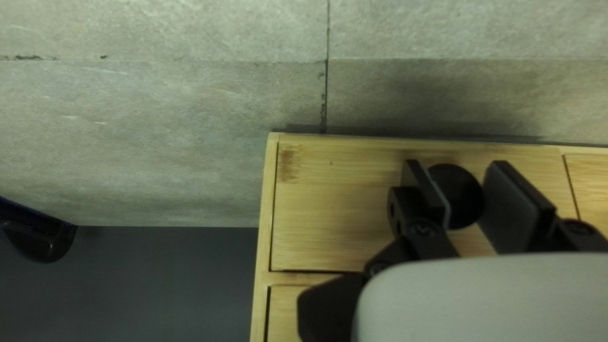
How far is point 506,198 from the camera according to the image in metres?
0.137

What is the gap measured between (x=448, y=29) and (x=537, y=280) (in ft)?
0.317

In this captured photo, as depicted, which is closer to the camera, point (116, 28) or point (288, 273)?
point (116, 28)

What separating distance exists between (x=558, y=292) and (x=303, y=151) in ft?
0.433

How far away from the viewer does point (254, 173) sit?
27.4cm

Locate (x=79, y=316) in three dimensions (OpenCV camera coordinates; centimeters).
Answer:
(-28.0, 18.2, 45.4)

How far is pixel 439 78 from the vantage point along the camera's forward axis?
16.0 cm

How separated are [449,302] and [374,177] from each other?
0.115m

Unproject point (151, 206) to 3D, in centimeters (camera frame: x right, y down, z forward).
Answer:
(-15.4, 3.6, 36.8)

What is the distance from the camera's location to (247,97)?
0.591ft

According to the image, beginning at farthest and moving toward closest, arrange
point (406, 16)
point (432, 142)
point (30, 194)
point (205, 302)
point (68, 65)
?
point (205, 302) → point (30, 194) → point (432, 142) → point (68, 65) → point (406, 16)

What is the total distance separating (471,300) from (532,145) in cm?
15.9

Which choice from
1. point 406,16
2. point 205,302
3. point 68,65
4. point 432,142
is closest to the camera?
point 406,16

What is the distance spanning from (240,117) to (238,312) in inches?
12.79

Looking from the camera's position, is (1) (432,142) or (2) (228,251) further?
(2) (228,251)

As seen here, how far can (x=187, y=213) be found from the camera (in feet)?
1.263

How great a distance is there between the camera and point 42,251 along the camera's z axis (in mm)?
402

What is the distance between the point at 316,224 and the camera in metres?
0.174

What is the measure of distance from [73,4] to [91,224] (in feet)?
1.251

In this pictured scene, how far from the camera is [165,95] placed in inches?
7.11

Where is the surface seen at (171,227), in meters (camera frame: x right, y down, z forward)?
(-0.172, 0.073, 0.473)

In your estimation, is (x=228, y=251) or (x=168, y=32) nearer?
(x=168, y=32)

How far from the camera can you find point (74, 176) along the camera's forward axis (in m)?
0.293
